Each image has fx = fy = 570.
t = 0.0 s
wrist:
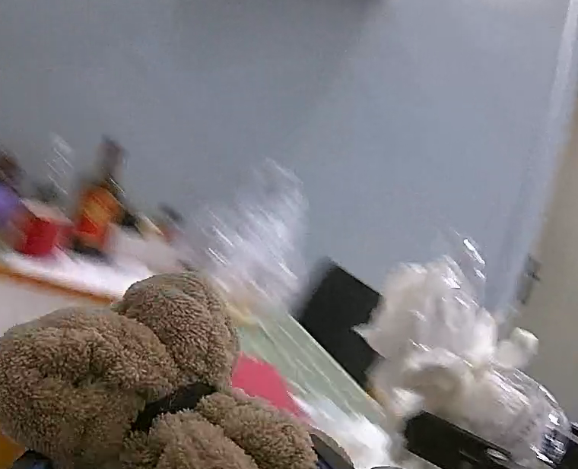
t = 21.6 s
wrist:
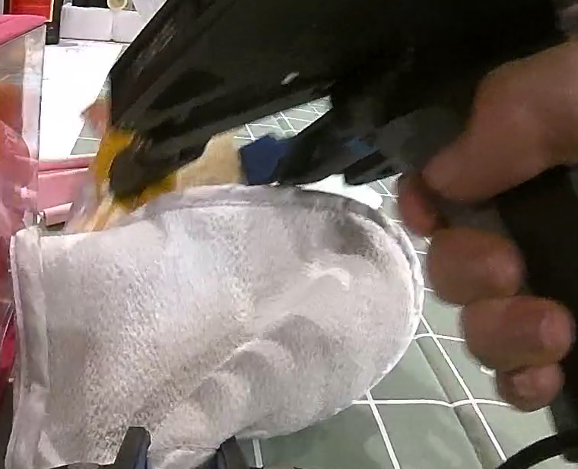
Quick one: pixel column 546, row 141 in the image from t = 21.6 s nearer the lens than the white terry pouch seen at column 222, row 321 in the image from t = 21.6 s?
Yes

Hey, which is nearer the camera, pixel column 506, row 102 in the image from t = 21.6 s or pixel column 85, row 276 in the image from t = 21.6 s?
Pixel column 506, row 102 in the image from t = 21.6 s

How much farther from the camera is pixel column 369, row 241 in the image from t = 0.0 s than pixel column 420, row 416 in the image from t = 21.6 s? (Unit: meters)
1.34 meters

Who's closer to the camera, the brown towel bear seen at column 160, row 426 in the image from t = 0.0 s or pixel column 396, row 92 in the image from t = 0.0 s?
The brown towel bear seen at column 160, row 426 in the image from t = 0.0 s

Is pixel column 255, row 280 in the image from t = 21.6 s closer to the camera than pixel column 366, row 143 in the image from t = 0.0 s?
Yes

